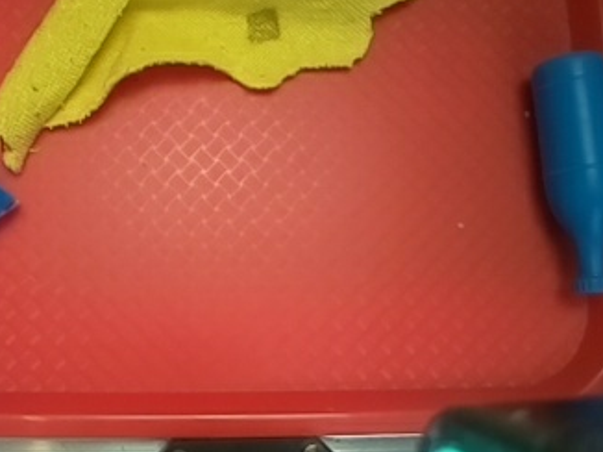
Operator: At what distance from the camera does the blue bottle seen at (579,163) appear?
Robot: I'd say 32.4cm.
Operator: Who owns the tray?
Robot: The photo doesn't show who owns it, so I can't tell.
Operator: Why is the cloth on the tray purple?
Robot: The cloth isn't purple; it's yellow.
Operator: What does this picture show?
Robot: A red tray with a woven-looking texture holds a yellow cloth, a blue bottle-shaped object and a bit of something blue at the left edge, with part of a blurry dark and teal object in front.
Operator: Estimate how far from the lens the surface at (589,234) is.
Robot: Depth: 32.4cm.
Operator: Camera-to-surface at (535,104) range?
Robot: It's roughly 34.7cm from the lens.
